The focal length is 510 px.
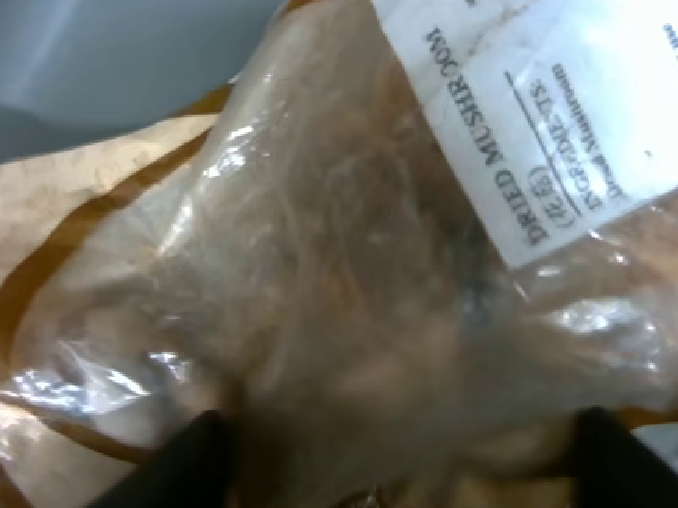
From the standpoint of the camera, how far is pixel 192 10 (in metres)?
0.108

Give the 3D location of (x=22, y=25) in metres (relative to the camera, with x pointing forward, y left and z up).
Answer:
(0.114, 0.066, 0.048)

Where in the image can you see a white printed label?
(575, 103)

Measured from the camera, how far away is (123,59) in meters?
0.112

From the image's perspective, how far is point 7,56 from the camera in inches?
4.55

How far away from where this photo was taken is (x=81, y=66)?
115 mm

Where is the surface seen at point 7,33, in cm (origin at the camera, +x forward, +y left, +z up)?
(11.4, 7.0, 4.7)

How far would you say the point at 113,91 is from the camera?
11.4 centimetres

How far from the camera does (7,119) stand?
119 mm

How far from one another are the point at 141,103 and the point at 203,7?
0.024m

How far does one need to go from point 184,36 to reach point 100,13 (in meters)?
0.020

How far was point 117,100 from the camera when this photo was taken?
0.374ft

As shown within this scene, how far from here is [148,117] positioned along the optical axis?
113 mm
